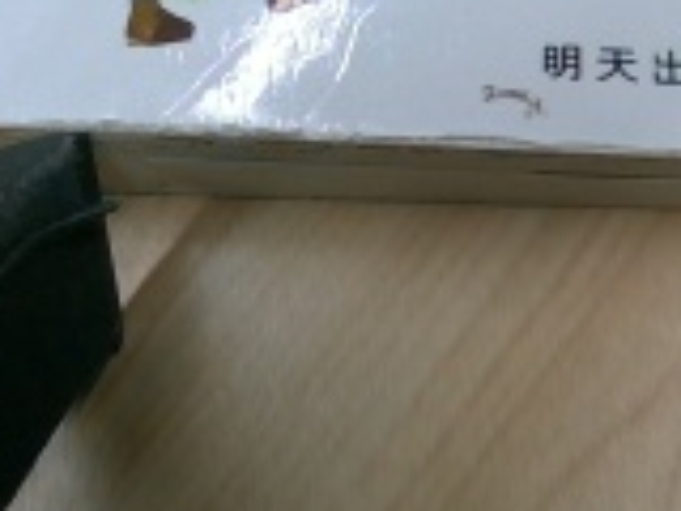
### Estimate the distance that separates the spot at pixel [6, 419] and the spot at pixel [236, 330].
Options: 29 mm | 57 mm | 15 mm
29 mm

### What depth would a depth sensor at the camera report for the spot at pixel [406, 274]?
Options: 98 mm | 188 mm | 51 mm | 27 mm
98 mm

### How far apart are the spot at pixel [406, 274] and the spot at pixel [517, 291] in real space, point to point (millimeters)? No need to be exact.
12 mm

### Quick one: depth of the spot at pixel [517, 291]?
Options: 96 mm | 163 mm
96 mm

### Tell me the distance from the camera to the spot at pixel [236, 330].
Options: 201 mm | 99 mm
99 mm

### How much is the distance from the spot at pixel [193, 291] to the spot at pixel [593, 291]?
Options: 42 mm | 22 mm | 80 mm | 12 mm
42 mm

